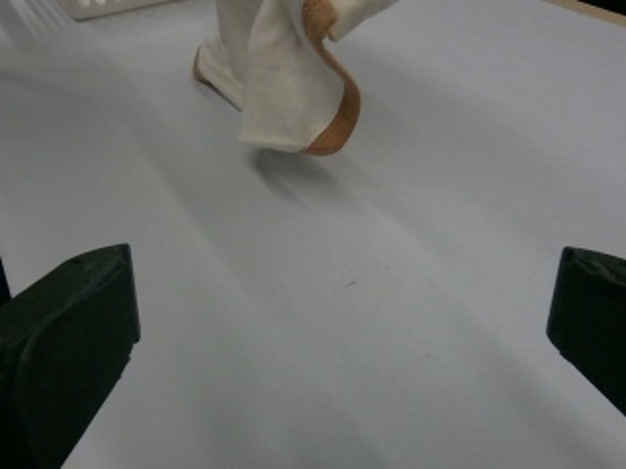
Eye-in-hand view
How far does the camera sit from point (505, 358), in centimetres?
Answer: About 16.1 cm
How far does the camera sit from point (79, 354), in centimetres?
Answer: About 6.7 cm
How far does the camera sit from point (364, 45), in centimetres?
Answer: About 34.3 cm
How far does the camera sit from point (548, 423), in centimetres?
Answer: About 14.5 cm
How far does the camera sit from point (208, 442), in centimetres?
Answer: About 13.8 cm
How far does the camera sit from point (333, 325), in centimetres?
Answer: About 16.9 cm
